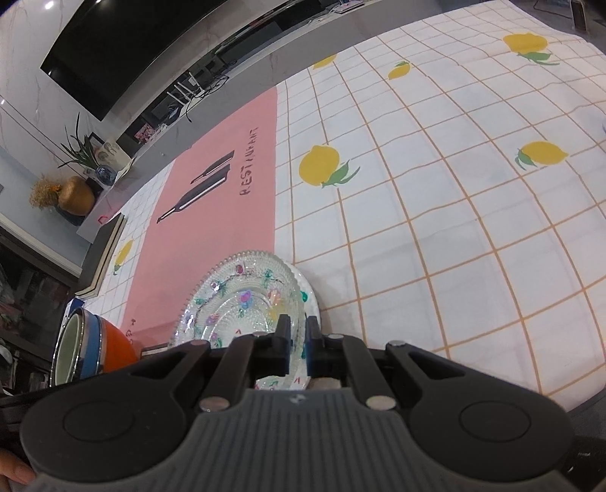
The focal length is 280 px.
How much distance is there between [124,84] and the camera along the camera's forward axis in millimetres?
1262

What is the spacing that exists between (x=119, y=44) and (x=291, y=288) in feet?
5.952

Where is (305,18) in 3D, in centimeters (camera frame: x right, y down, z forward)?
(4.2, -137.2, 122.4)

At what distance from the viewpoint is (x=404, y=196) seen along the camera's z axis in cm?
20.9

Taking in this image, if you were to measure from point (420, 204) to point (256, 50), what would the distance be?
5.416ft

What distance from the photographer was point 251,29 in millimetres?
1240

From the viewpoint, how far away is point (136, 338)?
1.056 ft

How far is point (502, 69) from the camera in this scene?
20.9 cm

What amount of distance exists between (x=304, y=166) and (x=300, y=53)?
4.178 feet

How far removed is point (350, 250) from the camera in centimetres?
21.4

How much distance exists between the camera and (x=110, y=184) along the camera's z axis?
172.2 centimetres

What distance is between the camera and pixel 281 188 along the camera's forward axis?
0.989 ft

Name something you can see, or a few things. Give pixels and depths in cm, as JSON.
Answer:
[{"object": "white plate", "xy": [308, 299], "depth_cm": 16.9}]

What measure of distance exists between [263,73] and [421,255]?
144.8cm

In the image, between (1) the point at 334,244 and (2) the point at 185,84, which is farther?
(2) the point at 185,84

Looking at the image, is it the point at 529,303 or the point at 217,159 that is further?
the point at 217,159

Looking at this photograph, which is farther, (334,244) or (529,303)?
(334,244)

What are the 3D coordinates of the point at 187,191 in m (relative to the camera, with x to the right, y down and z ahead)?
(-0.187, -0.107, 0.445)
